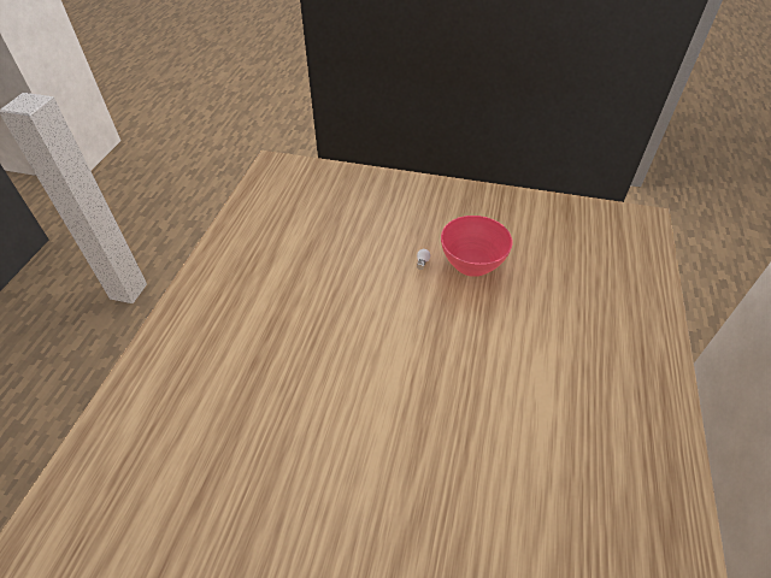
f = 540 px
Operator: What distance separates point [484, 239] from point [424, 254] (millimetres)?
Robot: ~100 millimeters
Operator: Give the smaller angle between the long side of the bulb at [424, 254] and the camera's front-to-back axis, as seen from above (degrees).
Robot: ~15 deg
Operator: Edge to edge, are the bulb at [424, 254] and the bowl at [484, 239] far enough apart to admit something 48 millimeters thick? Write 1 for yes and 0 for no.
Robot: 0
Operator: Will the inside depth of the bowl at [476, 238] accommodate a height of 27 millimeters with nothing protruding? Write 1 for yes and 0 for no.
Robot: 1
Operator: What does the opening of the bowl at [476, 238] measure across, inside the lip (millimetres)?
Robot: ~100 millimeters
